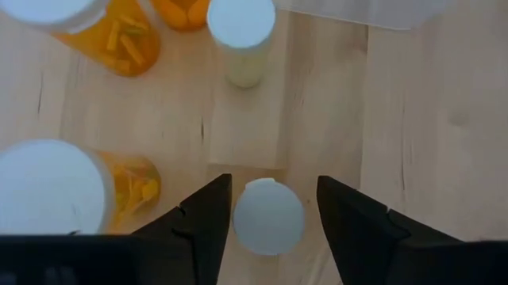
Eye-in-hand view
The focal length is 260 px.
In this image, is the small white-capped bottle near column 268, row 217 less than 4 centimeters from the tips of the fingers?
yes

